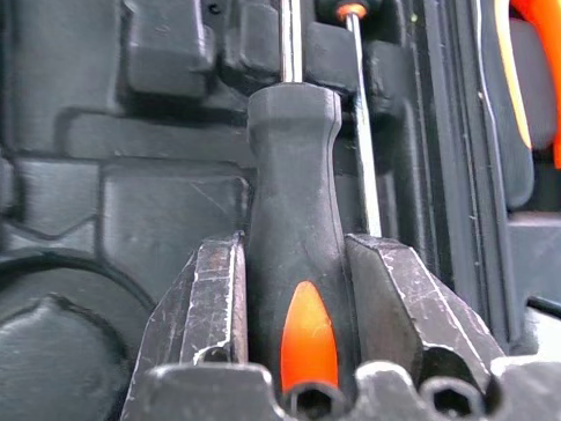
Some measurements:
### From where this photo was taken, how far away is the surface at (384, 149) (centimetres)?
about 14.4 cm

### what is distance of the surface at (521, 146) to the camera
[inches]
about 5.8 in

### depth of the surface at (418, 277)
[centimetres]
about 7.9 cm

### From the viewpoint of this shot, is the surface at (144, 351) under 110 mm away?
yes

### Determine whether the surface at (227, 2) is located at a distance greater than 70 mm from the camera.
yes

